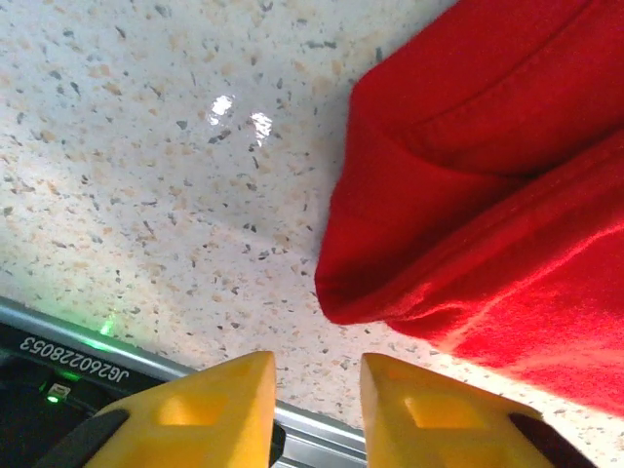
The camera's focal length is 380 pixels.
Determine the lateral and vertical displacement of the end effector required to align it with the red shirt at <468, 195> in the gripper's frame. Measure in centimetres. Answer: right 3.5, up 4.1
what sideways move puts the gripper in line with the metal rail at <111, 348>? Measure in centimetres. Answer: left 8.6
If we only count the gripper's forward direction, how far is the red shirt at <468, 195> from the fingertips? Measure in centimetres. Digits only. Answer: 1.5
From the tips of the fingers, how far forward along the approach axis is the metal rail at <111, 348>? Measure in centimetres. Digits only. Answer: 4.9
